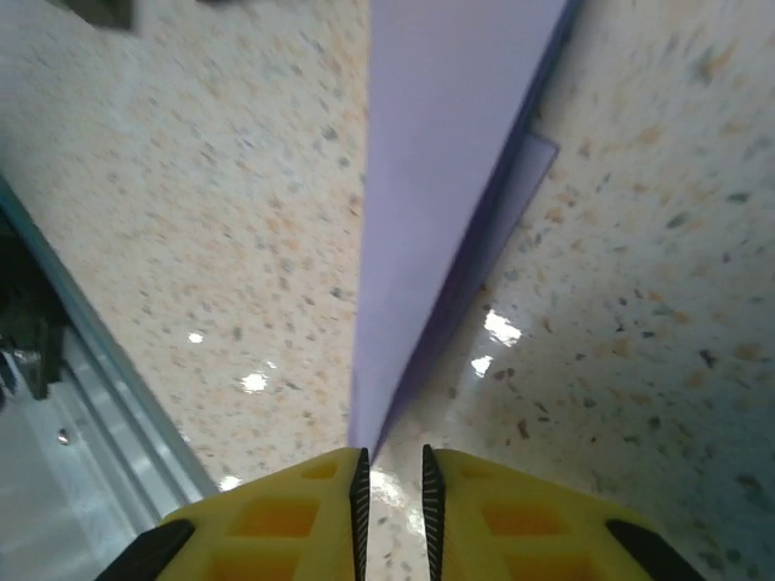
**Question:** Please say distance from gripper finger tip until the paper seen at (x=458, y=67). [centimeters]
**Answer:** Roughly 8.0 centimeters.

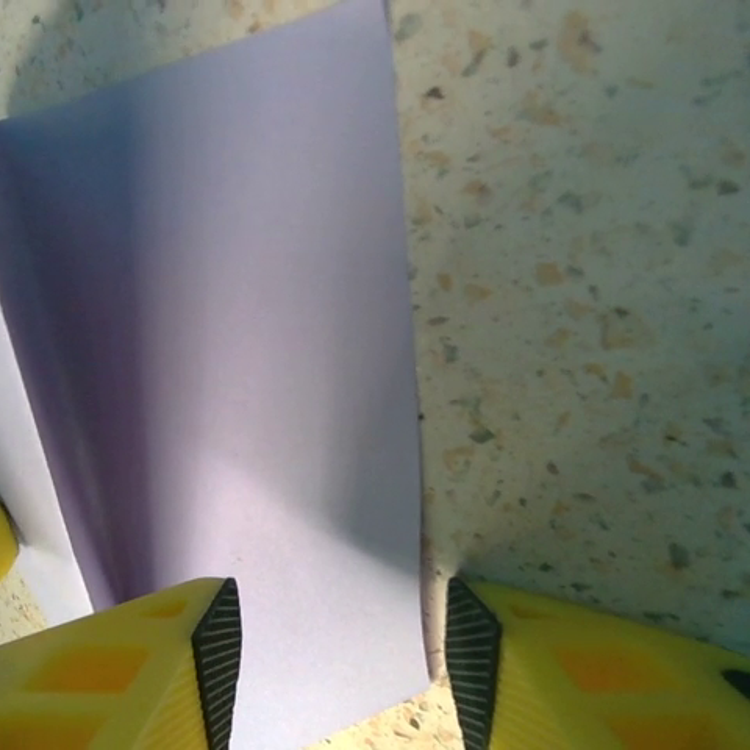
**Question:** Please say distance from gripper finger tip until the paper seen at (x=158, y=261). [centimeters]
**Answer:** Roughly 6.8 centimeters.

